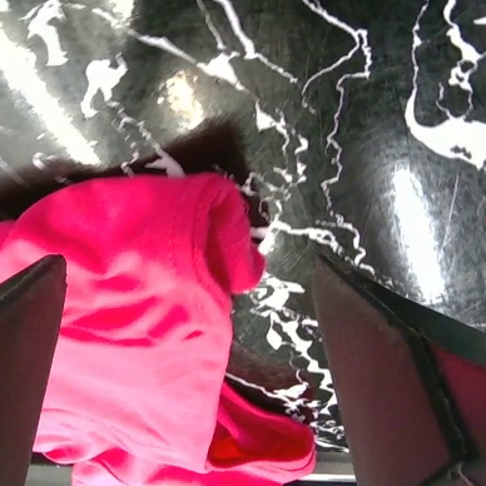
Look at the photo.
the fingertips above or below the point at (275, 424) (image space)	above
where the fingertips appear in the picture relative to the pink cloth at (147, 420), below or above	above
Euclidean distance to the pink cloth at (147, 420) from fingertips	0.152 metres
